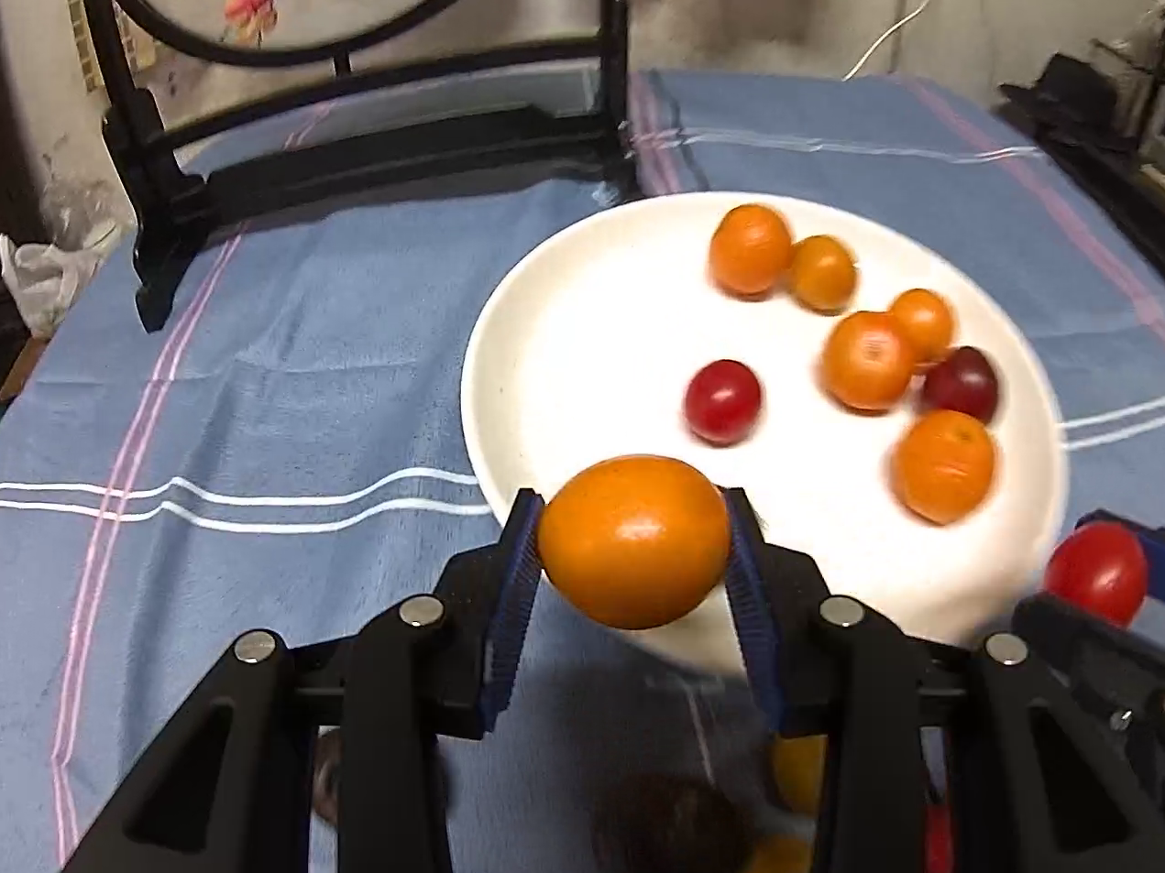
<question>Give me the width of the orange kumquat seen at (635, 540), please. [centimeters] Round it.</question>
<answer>Side to side, the width of the orange kumquat seen at (635, 540) is about 3 cm.</answer>
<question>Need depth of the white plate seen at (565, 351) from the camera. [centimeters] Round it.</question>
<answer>In camera coordinates, the white plate seen at (565, 351) has a depth of 25 cm.</answer>
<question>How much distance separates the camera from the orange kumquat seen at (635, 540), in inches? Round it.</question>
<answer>The orange kumquat seen at (635, 540) is at a depth of 4 in.</answer>
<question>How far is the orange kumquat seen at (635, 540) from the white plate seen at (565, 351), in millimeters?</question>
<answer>The 3D distance between the orange kumquat seen at (635, 540) and the white plate seen at (565, 351) comes to 163 mm.</answer>
